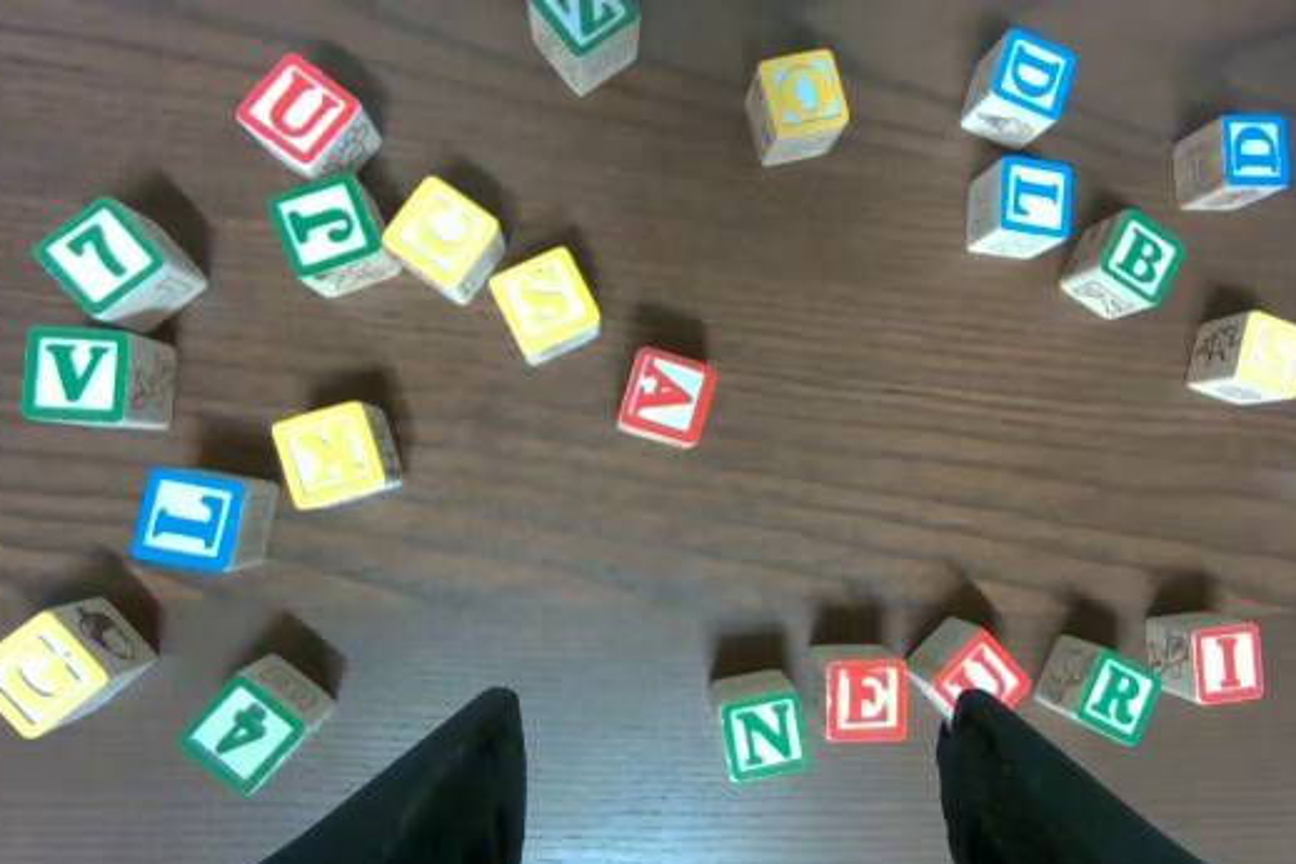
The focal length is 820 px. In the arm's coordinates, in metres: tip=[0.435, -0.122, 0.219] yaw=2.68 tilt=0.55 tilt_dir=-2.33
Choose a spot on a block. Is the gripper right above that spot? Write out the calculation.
Block: pixel (53, 672)
Going straight down, the gripper lands at: (619, 575)
Error right in the picture ≈ -0.180 m
Error up in the picture ≈ -0.029 m
Picture right, in the arm's axes = (cos(yaw), sin(yaw)) = (cos(2.68), sin(2.68)) = (-0.895, 0.445)
Picture up, in the arm's axes = (-sin(yaw), cos(yaw)) = (-0.445, -0.895)
Move = error right × picture right + error up × picture up = -0.180 × (-0.895, 0.445) + (-0.029) × (-0.445, -0.895) = (0.174, -0.054) m
New position = tip + move = (0.435, -0.122) + (0.174, -0.054) = (0.609, -0.176) m
Length of the move = √(0.174² + (-0.054)²) = 0.182 m
Lined up (within 0.02 m)? 0.182 ≥ 0.02, so no
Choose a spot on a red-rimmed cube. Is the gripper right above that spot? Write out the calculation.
Red-rimmed cube: pixel (662, 400)
Going straight down, the gripper lands at: (619, 575)
Error right in the picture ≈ 0.011 m
Error up in the picture ≈ 0.065 m
Picture right, in the arm's axes = (cos(yaw), sin(yaw)) = (cos(2.68), sin(2.68)) = (-0.895, 0.445)
Picture up, in the arm's axes = (-sin(yaw), cos(yaw)) = (-0.445, -0.895)
Move = error right × picture right + error up × picture up = 0.011 × (-0.895, 0.445) + 0.065 × (-0.445, -0.895) = (-0.039, -0.053) m
New position = tip + move = (0.435, -0.122) + (-0.039, -0.053) = (0.396, -0.175) m
Length of the move = √((-0.039)² + (-0.053)²) = 0.066 m
Lined up (within 0.02 m)? 0.066 ≥ 0.02, so no
